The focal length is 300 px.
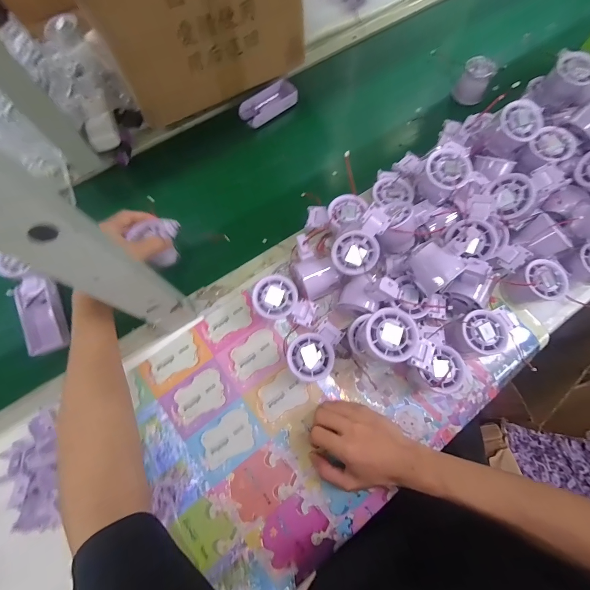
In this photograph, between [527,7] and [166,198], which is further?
[527,7]

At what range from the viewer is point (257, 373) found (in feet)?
1.376

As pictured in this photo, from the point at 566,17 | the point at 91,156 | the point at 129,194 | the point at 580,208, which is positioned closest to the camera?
the point at 580,208

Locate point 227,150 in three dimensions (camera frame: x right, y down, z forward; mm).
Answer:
(-150, -323, 678)

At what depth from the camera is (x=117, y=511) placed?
25.0 centimetres

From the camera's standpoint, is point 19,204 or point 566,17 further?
point 566,17

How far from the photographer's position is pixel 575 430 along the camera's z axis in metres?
0.558

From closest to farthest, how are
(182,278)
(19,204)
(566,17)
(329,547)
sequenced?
(19,204)
(329,547)
(182,278)
(566,17)

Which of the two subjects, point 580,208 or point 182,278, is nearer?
point 580,208

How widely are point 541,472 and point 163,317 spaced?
45.87 inches

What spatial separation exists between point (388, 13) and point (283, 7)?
315 millimetres

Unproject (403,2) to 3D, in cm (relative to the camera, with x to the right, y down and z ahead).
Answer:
(23.4, -63.0, 65.0)

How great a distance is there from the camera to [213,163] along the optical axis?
0.679 m

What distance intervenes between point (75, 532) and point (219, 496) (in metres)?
0.167

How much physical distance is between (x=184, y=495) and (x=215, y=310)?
233 millimetres

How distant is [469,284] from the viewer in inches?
15.67

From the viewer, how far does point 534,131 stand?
0.422 metres

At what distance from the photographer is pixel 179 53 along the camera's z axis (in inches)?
17.87

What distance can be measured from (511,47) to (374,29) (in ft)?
3.502

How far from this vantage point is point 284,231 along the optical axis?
0.776 metres

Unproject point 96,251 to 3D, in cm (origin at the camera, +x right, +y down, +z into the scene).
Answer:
(-15.3, -3.4, 23.4)

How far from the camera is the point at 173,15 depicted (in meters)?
0.421

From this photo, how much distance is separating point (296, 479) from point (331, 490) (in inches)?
1.82
